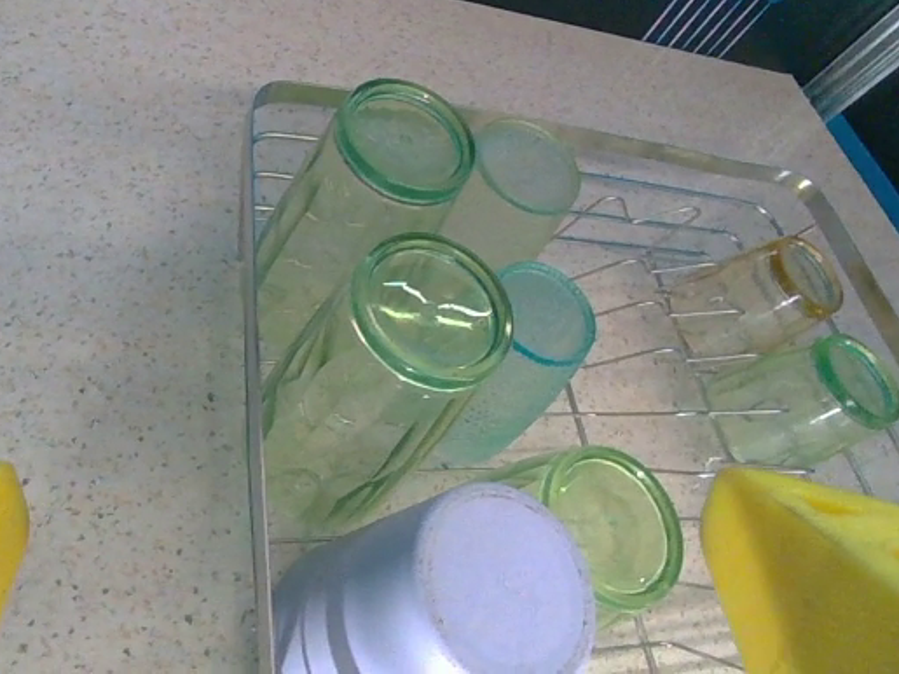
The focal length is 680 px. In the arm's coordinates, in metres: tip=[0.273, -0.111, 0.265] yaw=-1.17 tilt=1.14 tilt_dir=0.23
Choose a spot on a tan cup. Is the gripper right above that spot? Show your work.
Tan cup: at (779, 281)
Spot straight below the gripper: (149, 667)
Gap right in the picture ≈ 0.325 m
Gap up in the picture ≈ 0.206 m
Picture right, in the arm's axes = (cos(yaw), sin(yaw)) = (cos(-1.17), sin(-1.17)) = (0.390, -0.921)
Picture up, in the arm's axes = (-sin(yaw), cos(yaw)) = (0.921, 0.390)
Move = gap right × picture right + gap up × picture up = 0.325 × (0.390, -0.921) + 0.206 × (0.921, 0.390) = (0.316, -0.219) m
New position = tip + move = (0.273, -0.111) + (0.316, -0.219) = (0.589, -0.330) m
Distance to move = √(0.316² + (-0.219)²) = 0.384 m
Lined up (within 0.02 m)? 0.384 ≥ 0.02, so no
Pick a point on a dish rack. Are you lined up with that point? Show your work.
Dish rack: at (250, 187)
Spot straight below the gripper: (149, 667)
Gap right in the picture ≈ 0.001 m
Gap up in the picture ≈ 0.186 m
Picture right, in the arm's axes = (cos(yaw), sin(yaw)) = (cos(-1.17), sin(-1.17)) = (0.390, -0.921)
Picture up, in the arm's axes = (-sin(yaw), cos(yaw)) = (0.921, 0.390)
Move = gap right × picture right + gap up × picture up = 0.001 × (0.390, -0.921) + 0.186 × (0.921, 0.390) = (0.172, 0.072) m
New position = tip + move = (0.273, -0.111) + (0.172, 0.072) = (0.445, -0.039) m
Distance to move = √(0.172² + 0.072²) = 0.186 m
Lined up (within 0.02 m)? 0.186 ≥ 0.02, so no
